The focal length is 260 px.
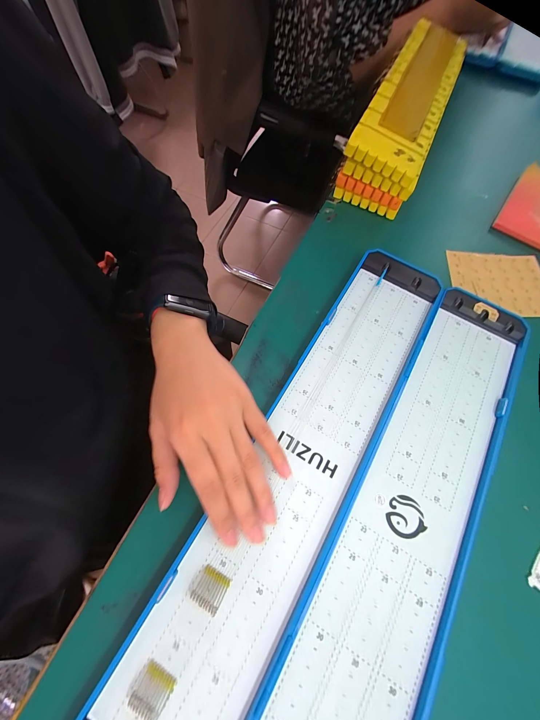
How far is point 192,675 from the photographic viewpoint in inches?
6.47

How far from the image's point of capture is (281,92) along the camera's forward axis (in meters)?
0.61

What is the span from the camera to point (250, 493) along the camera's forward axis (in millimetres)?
180

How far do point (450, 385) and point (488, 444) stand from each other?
5.5cm

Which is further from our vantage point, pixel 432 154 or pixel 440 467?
pixel 432 154

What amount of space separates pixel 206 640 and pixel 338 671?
8.7cm

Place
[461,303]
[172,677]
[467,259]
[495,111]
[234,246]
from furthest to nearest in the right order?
[234,246] > [495,111] > [467,259] > [461,303] > [172,677]

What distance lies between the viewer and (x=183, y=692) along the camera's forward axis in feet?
0.53

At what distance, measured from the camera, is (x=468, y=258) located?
30.1cm

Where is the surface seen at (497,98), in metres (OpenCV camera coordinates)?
(0.424, -0.487, 0.488)

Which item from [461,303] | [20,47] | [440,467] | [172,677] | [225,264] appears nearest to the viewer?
[20,47]

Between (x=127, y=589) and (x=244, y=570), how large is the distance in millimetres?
81

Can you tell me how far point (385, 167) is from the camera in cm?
27.9

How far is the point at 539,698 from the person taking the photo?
176 millimetres

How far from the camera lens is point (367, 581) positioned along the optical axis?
18.5cm

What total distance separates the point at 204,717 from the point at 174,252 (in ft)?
1.15

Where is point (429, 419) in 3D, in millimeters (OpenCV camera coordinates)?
(140, 52, 229)

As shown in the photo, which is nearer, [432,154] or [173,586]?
[173,586]

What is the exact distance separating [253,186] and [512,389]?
88.5 cm

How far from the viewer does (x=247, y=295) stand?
1.20m

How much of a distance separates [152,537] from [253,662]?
10.2 cm

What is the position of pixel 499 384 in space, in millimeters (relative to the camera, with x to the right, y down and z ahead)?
(210, 23, 240)

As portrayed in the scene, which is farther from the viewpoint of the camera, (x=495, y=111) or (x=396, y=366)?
(x=495, y=111)
